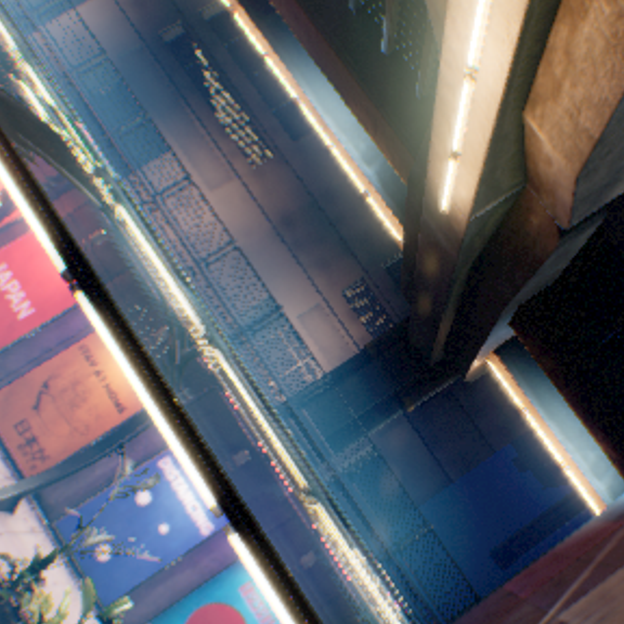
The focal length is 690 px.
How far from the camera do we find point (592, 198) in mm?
12789

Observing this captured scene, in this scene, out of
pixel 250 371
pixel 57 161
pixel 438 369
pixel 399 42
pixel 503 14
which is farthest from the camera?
pixel 438 369

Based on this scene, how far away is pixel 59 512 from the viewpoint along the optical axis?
19.1 metres

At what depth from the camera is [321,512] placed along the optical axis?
819 centimetres

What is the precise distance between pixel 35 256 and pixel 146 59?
30675 millimetres

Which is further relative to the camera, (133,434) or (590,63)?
(133,434)

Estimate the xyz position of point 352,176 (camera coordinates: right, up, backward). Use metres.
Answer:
(1.73, 5.07, -27.46)

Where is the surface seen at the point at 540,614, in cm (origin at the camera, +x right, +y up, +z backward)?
(441, -584, -1235)

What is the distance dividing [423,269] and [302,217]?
2414cm

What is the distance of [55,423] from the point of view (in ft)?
64.6

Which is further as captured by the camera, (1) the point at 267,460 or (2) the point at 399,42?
(2) the point at 399,42

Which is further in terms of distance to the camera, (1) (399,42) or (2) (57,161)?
(1) (399,42)

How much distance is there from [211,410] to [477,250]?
8413 millimetres

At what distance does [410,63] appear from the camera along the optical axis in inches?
817

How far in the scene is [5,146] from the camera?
646 centimetres

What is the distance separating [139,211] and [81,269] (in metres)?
4.62

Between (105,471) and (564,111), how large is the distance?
14876 millimetres

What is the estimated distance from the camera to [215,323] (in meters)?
13.0

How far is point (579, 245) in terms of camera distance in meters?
16.3

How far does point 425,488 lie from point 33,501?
78.3 ft

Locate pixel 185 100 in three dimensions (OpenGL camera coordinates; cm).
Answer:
(-751, 1292, -4673)

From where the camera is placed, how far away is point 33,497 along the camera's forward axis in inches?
756

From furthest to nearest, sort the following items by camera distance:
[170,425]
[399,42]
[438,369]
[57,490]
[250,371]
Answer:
1. [438,369]
2. [399,42]
3. [57,490]
4. [250,371]
5. [170,425]
